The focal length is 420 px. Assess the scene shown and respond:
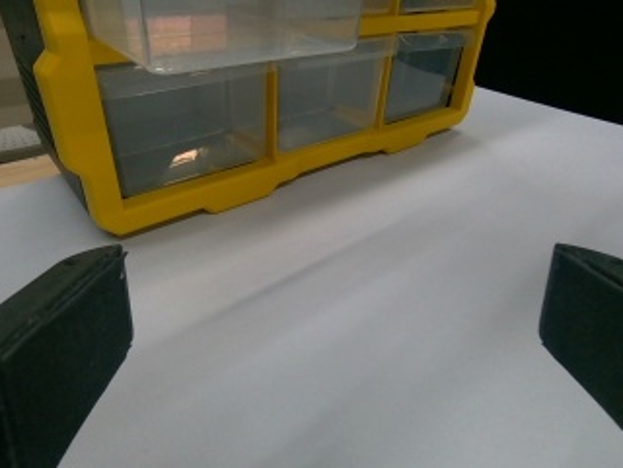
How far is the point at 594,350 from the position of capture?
0.245 feet

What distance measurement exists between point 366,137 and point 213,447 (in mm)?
290

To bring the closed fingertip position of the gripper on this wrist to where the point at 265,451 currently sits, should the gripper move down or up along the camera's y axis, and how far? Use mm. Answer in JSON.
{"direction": "down", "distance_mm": 78}

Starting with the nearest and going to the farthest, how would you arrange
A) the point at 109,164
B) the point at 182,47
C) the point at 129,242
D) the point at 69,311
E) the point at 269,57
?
1. the point at 69,311
2. the point at 182,47
3. the point at 269,57
4. the point at 109,164
5. the point at 129,242

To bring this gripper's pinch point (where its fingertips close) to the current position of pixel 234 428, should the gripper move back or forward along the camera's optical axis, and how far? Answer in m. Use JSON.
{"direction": "forward", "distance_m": 0.058}

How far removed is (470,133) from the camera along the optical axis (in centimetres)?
47.4

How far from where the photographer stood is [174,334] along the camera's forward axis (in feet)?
0.687

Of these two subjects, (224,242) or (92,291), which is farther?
(224,242)

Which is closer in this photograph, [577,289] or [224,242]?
[577,289]

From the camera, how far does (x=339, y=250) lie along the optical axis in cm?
27.9

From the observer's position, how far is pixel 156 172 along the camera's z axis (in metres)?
0.272

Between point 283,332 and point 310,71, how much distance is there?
0.657 ft

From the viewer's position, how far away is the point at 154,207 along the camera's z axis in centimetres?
26.7

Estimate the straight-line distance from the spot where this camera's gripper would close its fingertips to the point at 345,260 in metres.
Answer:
0.158

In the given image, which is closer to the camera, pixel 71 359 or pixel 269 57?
pixel 71 359

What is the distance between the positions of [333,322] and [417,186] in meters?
0.180

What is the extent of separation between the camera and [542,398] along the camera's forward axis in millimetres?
196

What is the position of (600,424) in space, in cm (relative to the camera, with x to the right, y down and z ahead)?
(12.5, 8.2, 18.7)

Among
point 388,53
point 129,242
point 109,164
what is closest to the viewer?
point 109,164

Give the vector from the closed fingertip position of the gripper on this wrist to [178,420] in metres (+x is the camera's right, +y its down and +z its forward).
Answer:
(-0.059, 0.070, 0.058)

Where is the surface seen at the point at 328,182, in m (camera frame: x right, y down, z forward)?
(0.014, -0.043, 0.358)

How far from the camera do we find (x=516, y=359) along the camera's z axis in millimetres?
213

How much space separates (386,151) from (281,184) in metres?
0.118

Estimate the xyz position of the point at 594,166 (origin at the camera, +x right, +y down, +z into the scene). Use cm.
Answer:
(27.3, -6.5, 42.0)

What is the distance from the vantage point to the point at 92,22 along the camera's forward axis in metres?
0.196

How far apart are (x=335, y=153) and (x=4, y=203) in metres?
0.259
